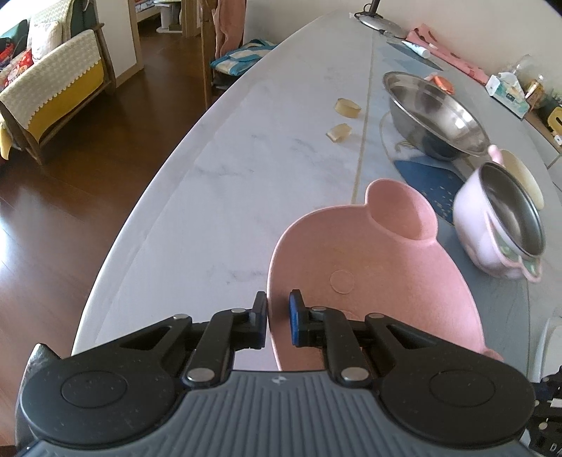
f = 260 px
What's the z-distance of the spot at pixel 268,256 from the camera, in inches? 8.4
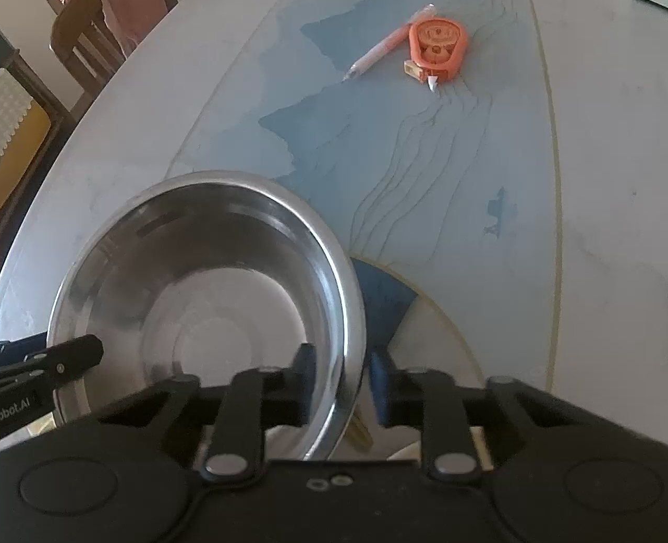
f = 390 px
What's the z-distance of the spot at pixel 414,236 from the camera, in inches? 9.1
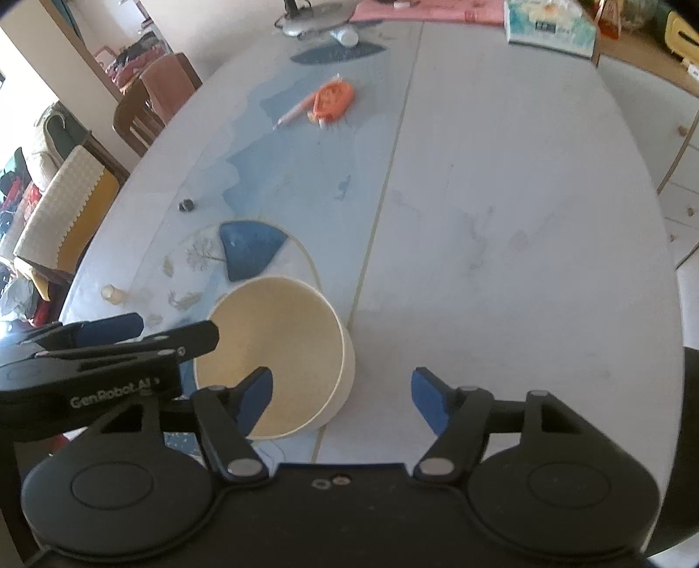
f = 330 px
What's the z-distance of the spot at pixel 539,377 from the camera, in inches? 7.9
